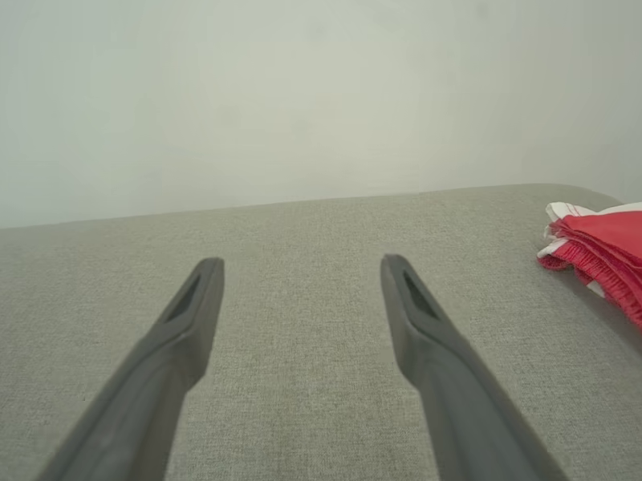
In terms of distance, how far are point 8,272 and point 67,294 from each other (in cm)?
10.2

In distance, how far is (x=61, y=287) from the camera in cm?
33.3

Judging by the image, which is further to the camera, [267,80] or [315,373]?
[267,80]

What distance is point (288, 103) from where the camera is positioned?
0.586 m

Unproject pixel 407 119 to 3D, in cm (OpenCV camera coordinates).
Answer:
(12.8, -17.9, 59.2)

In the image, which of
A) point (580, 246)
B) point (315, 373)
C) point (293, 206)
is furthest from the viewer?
point (293, 206)

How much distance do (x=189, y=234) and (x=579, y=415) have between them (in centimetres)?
36.1

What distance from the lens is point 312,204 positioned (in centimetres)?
47.1

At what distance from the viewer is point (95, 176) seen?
2.098ft

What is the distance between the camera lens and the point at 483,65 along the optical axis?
1.830 ft

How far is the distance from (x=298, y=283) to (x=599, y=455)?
0.211 meters

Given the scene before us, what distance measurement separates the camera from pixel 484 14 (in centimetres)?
53.1

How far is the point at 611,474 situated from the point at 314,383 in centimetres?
15.1

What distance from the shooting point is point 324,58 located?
0.560m

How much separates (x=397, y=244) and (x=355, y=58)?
1.079 feet

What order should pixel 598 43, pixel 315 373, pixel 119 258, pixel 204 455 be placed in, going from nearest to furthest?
pixel 204 455 → pixel 315 373 → pixel 119 258 → pixel 598 43

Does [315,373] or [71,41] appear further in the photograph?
[71,41]

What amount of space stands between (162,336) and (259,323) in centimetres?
19.6

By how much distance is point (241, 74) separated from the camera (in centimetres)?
57.1

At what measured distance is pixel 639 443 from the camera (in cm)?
18.4

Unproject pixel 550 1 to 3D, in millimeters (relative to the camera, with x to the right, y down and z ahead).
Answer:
(301, -315, 522)

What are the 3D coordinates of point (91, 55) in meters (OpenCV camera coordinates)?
(-0.328, -0.265, 0.562)

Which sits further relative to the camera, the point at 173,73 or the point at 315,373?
the point at 173,73
